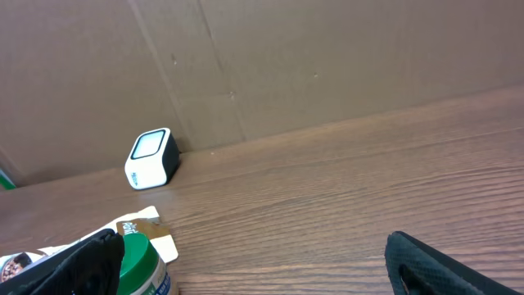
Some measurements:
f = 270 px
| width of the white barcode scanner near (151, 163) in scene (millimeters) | 119 |
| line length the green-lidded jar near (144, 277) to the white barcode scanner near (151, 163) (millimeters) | 327 |
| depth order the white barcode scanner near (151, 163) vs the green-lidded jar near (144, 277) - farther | white barcode scanner |
